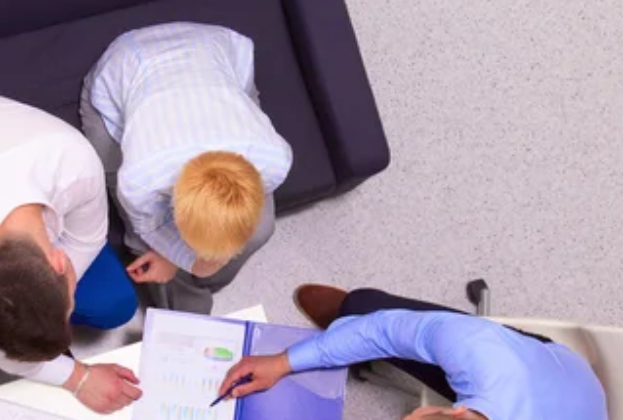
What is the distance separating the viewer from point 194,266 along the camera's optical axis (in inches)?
90.6

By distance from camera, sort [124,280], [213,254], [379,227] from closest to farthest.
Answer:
[213,254] → [124,280] → [379,227]

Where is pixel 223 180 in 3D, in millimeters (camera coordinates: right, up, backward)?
(-170, 57, -1937)

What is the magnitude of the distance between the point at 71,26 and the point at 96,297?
71cm

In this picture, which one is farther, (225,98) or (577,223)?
(577,223)

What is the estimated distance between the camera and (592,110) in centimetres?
321

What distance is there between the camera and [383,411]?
2.91 m

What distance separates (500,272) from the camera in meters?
3.07

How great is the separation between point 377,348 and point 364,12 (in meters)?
1.24

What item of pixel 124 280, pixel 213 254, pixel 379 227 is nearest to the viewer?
pixel 213 254

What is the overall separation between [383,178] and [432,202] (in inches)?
6.4

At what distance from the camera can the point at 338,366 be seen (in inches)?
91.1

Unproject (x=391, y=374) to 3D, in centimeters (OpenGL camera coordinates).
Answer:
(22, -45, -280)

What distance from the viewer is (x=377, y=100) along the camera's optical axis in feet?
10.1

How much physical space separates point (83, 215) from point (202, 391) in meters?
0.47

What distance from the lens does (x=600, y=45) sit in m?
3.26

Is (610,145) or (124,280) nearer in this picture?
(124,280)

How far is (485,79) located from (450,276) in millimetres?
619

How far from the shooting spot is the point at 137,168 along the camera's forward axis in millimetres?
2050

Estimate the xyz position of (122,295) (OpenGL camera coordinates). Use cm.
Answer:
(-48, -22, -249)

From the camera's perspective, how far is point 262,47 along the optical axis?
8.73ft

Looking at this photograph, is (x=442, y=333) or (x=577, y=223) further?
(x=577, y=223)

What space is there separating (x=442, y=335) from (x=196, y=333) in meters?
0.54
